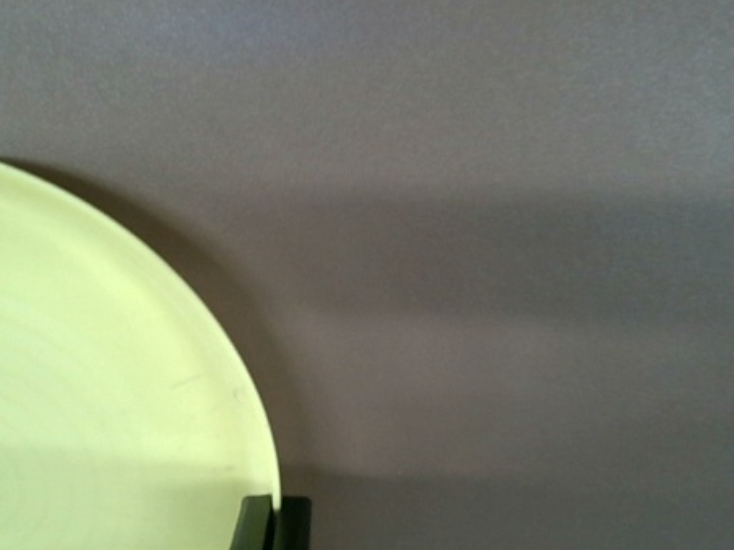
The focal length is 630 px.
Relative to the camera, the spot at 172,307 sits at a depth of 14.4 cm.
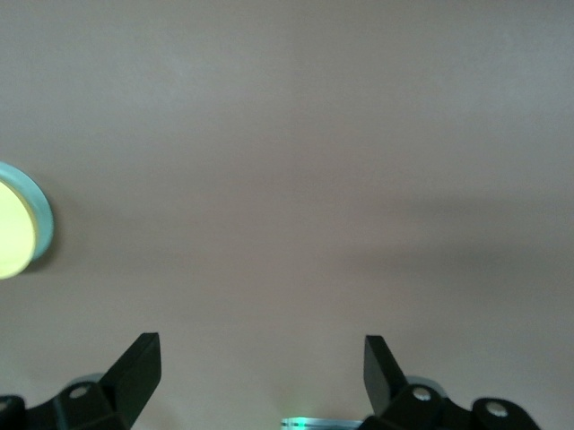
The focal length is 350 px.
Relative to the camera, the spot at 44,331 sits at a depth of 64.4 cm.
